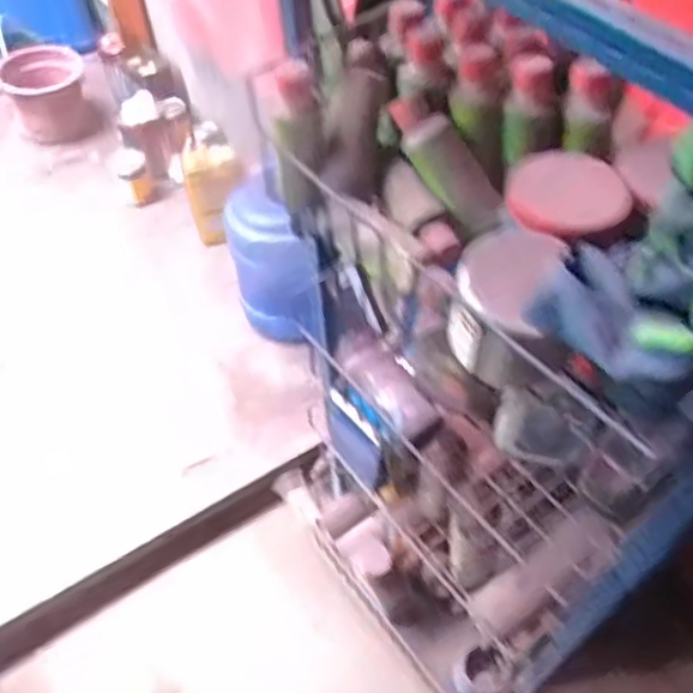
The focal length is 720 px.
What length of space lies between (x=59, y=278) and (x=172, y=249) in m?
0.32

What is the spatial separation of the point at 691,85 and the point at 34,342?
1860mm

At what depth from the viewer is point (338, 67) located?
698 millimetres

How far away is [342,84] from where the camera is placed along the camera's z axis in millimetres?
694

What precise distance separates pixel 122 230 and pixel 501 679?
5.155 ft

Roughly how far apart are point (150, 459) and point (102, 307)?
19.76 inches

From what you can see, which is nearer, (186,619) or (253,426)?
(186,619)

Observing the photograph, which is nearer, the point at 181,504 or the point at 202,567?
the point at 202,567

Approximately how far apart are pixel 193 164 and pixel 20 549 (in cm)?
114.8

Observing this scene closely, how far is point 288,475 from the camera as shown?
1.51 m

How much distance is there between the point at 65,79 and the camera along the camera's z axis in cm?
224.8

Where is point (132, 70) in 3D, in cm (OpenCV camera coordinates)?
(-69.4, -89.6, 234.3)

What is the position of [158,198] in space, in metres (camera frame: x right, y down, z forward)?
(-0.559, -0.441, 2.152)

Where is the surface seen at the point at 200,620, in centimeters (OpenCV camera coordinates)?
(-28.2, 53.1, 139.9)

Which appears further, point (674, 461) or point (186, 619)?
point (186, 619)

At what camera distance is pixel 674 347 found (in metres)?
0.44

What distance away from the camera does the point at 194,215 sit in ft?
6.90

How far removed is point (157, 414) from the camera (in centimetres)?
179.7

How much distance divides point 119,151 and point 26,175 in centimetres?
28.6

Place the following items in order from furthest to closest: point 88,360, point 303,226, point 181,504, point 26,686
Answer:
point 88,360
point 181,504
point 26,686
point 303,226

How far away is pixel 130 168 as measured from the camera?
86.96 inches

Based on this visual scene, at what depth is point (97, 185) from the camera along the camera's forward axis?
218.6cm

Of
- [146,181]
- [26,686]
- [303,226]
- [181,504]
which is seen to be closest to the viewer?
[303,226]
